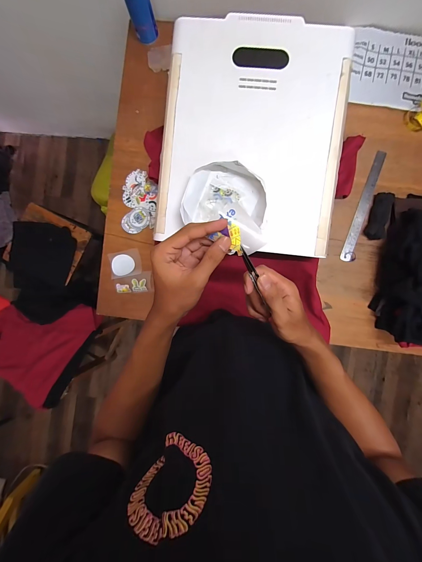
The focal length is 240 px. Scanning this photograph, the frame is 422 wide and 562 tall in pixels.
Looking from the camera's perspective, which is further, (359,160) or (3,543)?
(359,160)

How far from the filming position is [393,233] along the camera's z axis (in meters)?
0.652

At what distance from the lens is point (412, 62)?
0.675 meters

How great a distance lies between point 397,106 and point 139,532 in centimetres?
102.2

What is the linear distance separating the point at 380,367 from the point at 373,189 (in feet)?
4.170

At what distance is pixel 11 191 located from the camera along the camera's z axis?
64.14 inches

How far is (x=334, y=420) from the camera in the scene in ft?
1.051

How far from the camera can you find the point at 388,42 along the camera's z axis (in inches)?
26.79

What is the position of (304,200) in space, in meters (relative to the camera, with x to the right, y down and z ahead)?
(0.213, -0.184, 0.545)

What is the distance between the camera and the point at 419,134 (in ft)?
2.200

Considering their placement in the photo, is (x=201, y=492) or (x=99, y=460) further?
(x=99, y=460)

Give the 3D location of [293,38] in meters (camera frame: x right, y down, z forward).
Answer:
(0.180, -0.530, 0.524)

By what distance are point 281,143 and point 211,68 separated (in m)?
0.229

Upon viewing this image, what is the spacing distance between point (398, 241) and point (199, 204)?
0.526 meters

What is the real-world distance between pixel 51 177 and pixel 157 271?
5.923 feet

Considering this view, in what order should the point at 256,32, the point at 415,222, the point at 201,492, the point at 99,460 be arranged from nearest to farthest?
the point at 201,492
the point at 99,460
the point at 256,32
the point at 415,222

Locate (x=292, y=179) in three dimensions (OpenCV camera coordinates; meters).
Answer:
(0.186, -0.233, 0.548)

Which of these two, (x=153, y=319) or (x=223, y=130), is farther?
(x=223, y=130)

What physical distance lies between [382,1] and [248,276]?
0.962 m

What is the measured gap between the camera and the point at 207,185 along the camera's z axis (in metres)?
0.539

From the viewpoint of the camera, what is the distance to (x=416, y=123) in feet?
2.173

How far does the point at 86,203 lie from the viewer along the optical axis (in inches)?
63.92

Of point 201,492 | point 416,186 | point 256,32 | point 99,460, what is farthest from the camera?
point 416,186
